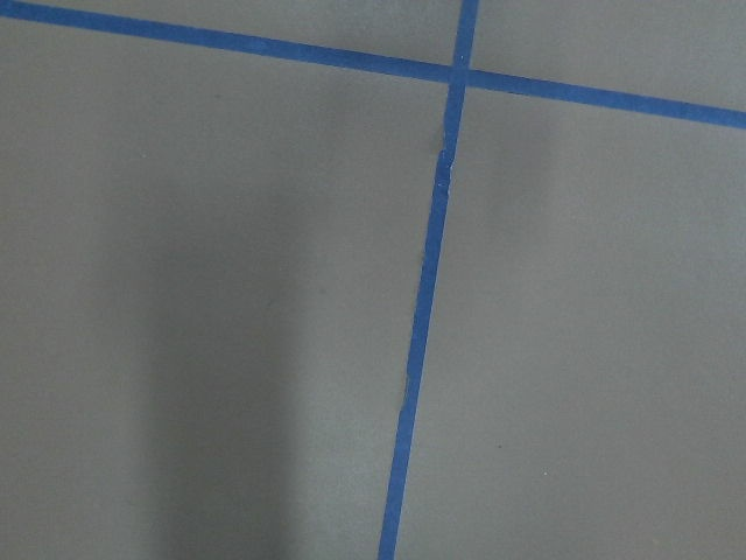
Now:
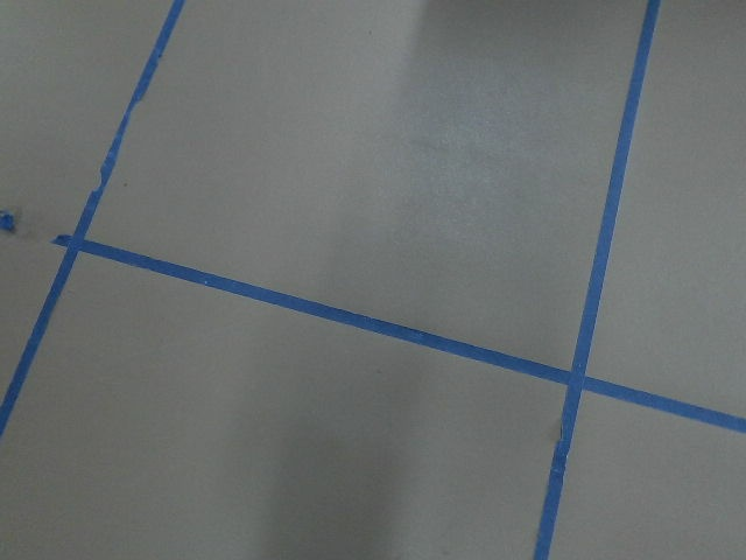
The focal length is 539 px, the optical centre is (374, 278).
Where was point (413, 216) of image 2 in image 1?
out of view
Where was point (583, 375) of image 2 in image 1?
[466, 68]
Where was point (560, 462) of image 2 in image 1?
[443, 175]
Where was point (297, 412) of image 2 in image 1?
[125, 159]
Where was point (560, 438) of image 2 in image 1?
[442, 147]
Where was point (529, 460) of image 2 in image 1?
[409, 177]
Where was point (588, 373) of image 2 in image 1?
[472, 66]
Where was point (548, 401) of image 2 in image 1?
[426, 106]
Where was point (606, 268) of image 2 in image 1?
out of view
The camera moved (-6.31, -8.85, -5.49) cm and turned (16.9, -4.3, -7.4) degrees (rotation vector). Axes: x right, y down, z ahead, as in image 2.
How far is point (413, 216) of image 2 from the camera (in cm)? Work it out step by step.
Match in image 1: out of view, so can't triangulate
Depth by eye ≈ 42.6 cm
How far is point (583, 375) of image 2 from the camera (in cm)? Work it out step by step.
Match in image 1: (466, 68)
Lens distortion: small
Without the rotation = (466, 68) rotated by (-16.9, 4.3, 7.4) degrees = (516, 250)
Parallax in y = 250 - 375 = -125 px
Pixels from centre = 250 - 278 = -28 px
Depth = (focal length · move down - pixels from centre · move ahead) / parallax = (539 · (-8.85) - (-28) · (-5.49)) / (-125) = (-4770.15 - 153.72) / (-125) = -4923.87 / (-125) = 39.4 cm
